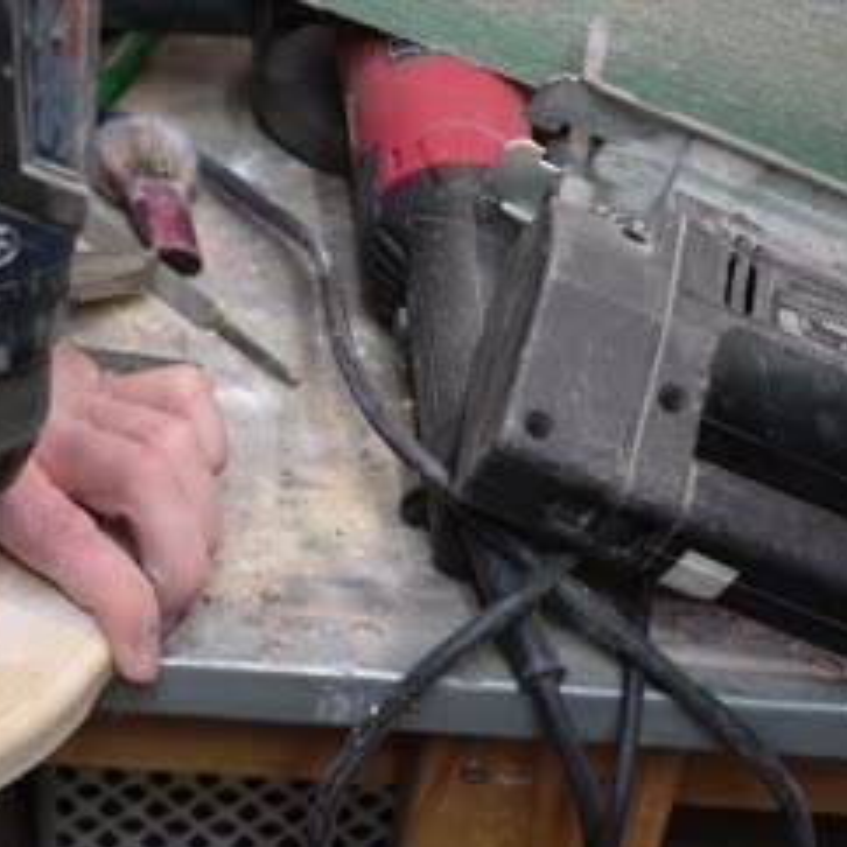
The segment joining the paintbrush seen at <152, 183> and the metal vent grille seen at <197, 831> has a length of 0.29m.
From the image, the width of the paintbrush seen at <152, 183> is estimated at 0.04m.
